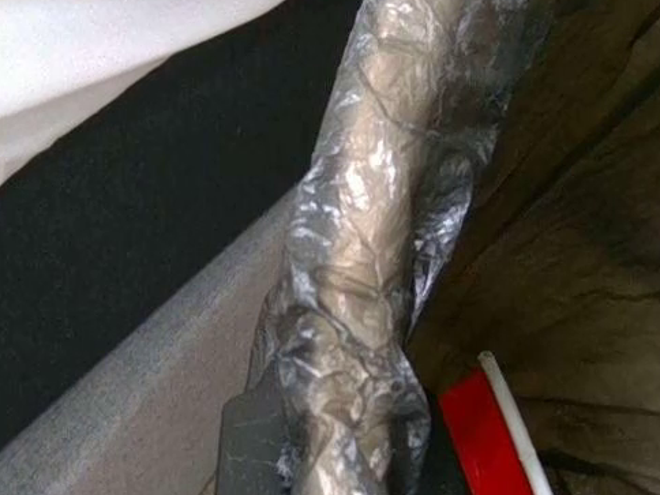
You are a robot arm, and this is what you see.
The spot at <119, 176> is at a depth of 34 centimetres.
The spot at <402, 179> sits 12 centimetres from the camera.
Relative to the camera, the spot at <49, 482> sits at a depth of 35 centimetres.
